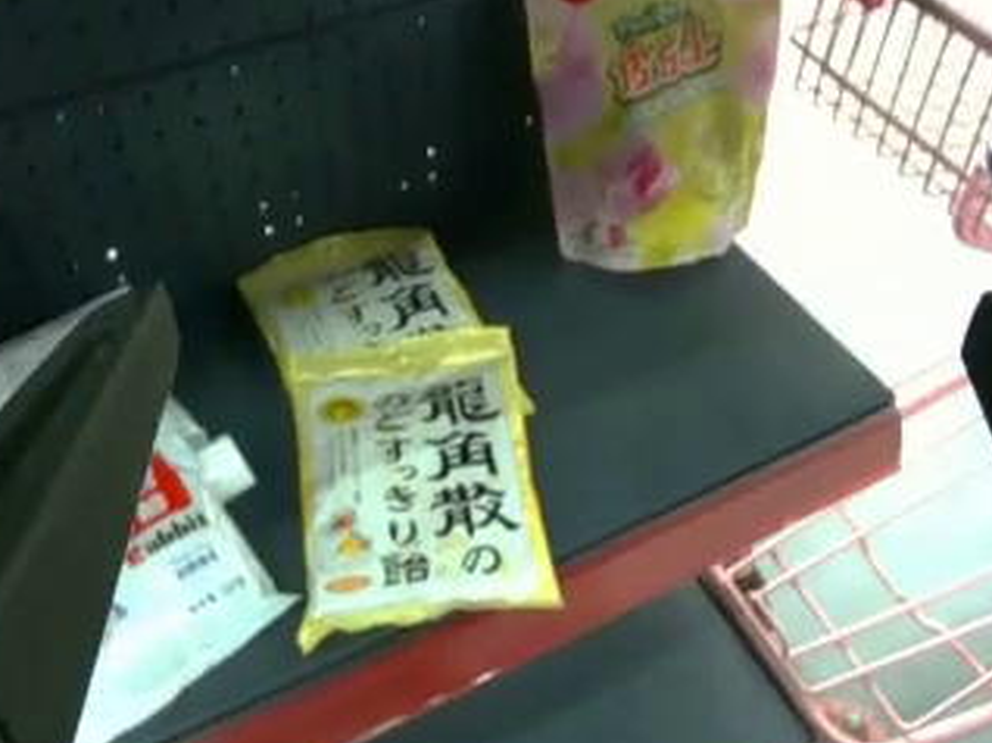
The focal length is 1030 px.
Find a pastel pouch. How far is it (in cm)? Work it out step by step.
Pixel: (650, 104)
Edge pixels: (538, 106), (768, 106)
Span in the image = 768 - 538 = 230 px
True span: about 15.2 cm
Distance = focal length * true span / span in the image = 1030 * 15.2 / 230 = 68.1 cm
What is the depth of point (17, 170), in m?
0.561
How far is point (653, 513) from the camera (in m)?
0.561
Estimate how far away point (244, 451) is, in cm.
58.0
